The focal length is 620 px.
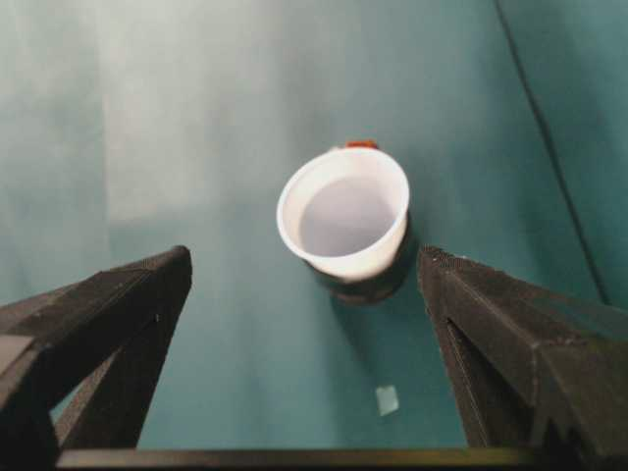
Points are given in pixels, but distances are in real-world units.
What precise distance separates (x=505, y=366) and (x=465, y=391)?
0.087 feet

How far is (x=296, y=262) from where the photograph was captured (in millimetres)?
452

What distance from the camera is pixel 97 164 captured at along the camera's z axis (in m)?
0.514

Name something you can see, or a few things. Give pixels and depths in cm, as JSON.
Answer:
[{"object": "cup", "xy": [342, 212], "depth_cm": 40.0}]

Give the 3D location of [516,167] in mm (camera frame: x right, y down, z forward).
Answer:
(138, -71, 445)

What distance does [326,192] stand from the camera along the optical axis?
0.388 m

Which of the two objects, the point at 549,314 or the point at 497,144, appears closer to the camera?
the point at 549,314

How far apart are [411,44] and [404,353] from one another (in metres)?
0.254

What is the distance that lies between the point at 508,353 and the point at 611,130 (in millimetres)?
423

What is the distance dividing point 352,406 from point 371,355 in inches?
1.43

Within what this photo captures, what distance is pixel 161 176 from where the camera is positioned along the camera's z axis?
1.634 ft

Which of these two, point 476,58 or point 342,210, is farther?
point 476,58

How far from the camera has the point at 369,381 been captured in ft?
1.349

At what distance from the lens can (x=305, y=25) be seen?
52.3 cm

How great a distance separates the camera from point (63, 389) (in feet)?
0.232

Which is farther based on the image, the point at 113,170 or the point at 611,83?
the point at 113,170

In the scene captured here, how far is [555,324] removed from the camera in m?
0.074

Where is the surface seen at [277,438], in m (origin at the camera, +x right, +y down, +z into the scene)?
(-0.033, 0.116, 0.410)
